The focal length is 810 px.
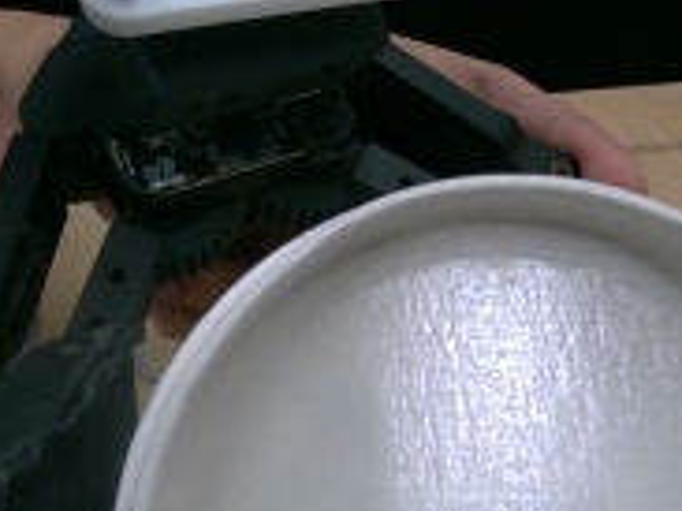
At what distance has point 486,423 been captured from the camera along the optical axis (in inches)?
2.94

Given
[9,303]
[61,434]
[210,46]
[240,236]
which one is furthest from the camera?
[240,236]

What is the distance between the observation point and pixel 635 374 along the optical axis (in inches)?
3.05

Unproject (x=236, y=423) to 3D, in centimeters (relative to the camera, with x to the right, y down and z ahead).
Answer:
(-0.9, 1.5, 7.2)

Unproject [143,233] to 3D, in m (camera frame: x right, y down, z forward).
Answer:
(-0.037, -0.004, 0.153)

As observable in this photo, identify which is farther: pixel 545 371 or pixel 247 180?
pixel 247 180

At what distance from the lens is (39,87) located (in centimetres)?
15.5

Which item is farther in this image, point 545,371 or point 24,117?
point 24,117

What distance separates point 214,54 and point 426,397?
66mm

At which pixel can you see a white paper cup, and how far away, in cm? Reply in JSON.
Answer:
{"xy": [527, 497], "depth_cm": 7.3}

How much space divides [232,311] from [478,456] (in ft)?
0.086

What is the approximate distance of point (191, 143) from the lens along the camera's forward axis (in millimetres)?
151

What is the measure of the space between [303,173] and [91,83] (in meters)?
0.042

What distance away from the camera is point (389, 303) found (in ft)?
0.255

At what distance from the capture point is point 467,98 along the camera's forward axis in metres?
0.173

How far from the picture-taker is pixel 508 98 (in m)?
0.195

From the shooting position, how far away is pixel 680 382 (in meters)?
0.078
